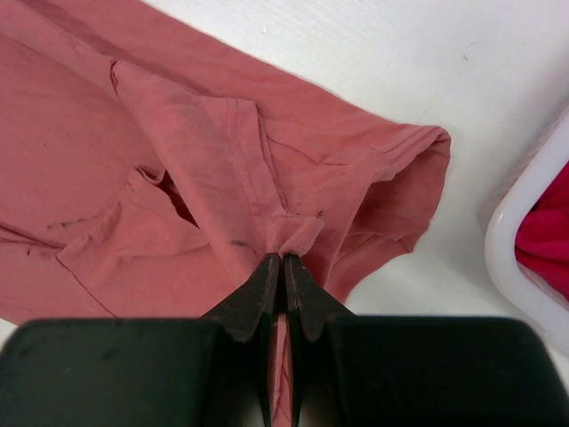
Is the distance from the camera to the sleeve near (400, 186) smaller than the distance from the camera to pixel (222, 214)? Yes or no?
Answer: No.
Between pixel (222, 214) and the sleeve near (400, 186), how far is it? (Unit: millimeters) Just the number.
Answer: 137
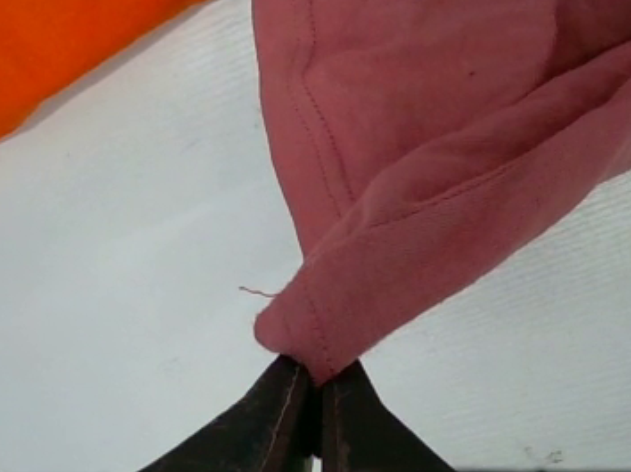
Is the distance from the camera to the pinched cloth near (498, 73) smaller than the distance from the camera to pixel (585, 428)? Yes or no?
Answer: Yes.
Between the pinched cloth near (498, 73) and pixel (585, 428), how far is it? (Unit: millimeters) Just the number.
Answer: 160
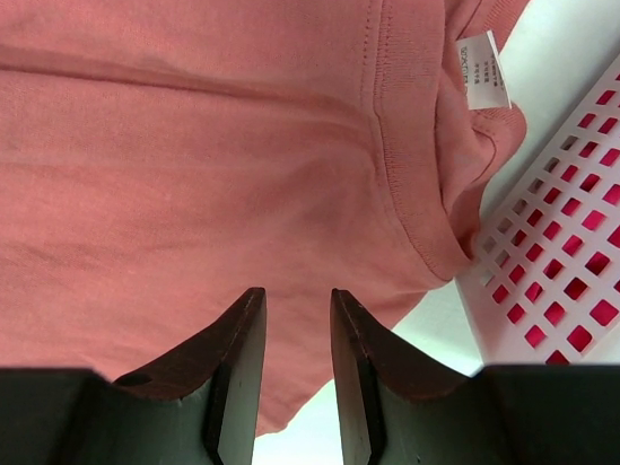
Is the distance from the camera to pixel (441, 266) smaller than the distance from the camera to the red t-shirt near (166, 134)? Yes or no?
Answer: No.
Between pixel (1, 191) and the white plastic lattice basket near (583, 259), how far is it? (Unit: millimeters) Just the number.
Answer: 205
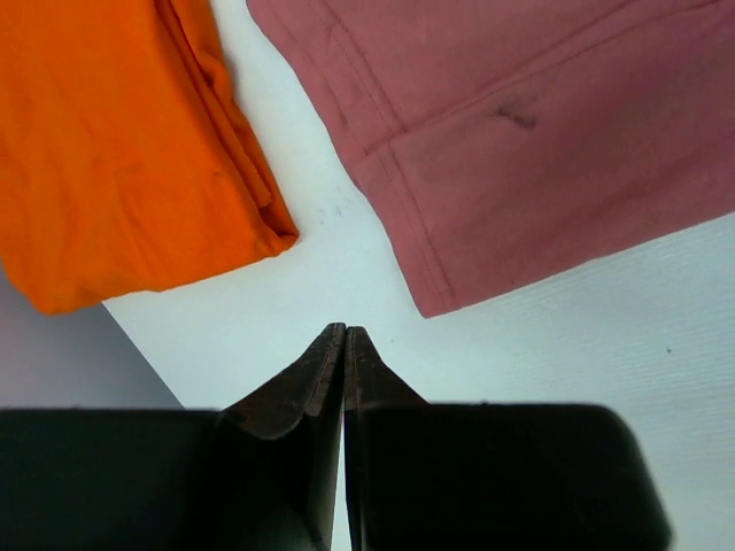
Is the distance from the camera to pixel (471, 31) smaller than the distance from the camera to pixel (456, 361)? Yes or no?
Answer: Yes.
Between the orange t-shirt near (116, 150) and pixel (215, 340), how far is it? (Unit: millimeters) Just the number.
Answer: 141
